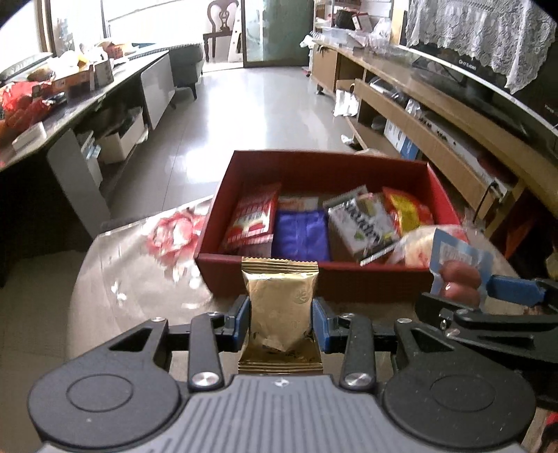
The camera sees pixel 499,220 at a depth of 37.2 cm.
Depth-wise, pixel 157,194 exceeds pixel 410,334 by 73.3 cm.
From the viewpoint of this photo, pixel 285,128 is 114.9 cm away.
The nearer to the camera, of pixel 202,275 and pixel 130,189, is pixel 202,275.
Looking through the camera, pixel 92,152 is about 53.7 cm away.
